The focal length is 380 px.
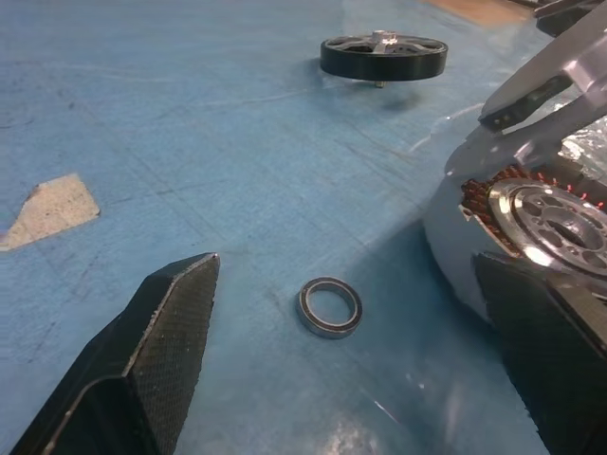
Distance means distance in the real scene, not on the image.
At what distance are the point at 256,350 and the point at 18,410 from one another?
5.5 centimetres

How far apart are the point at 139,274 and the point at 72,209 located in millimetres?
38

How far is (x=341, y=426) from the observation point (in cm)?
9.4

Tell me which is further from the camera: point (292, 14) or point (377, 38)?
point (292, 14)

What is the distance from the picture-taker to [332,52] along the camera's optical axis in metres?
0.23

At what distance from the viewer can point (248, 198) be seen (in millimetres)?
147

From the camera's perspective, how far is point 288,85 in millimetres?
232

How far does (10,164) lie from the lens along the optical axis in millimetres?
135

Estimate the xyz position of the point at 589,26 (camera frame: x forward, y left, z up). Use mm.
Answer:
(103, -80, 59)

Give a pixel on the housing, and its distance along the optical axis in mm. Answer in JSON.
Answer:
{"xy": [542, 213], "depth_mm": 123}

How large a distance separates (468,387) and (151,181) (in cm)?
13.1

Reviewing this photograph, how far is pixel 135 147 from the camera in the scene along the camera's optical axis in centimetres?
15.8

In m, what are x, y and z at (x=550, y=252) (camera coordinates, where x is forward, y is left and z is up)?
(0.110, -0.072, -0.005)

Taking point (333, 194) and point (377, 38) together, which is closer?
point (333, 194)

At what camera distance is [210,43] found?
0.26 metres

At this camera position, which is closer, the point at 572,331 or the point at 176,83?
the point at 572,331

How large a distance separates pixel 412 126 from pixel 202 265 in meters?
0.18

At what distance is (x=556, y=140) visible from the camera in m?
0.11

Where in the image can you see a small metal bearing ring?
(330, 306)
